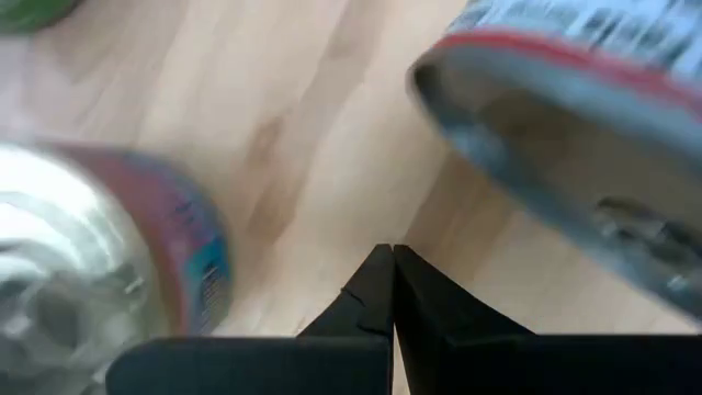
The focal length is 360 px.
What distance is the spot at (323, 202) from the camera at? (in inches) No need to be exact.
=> Around 5 inches
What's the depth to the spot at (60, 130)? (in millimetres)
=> Around 127 millimetres
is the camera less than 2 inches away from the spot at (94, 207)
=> Nope
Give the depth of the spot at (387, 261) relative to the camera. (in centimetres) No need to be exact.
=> Around 9 centimetres
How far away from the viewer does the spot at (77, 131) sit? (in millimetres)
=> Around 126 millimetres
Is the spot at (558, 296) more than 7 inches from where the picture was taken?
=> Nope
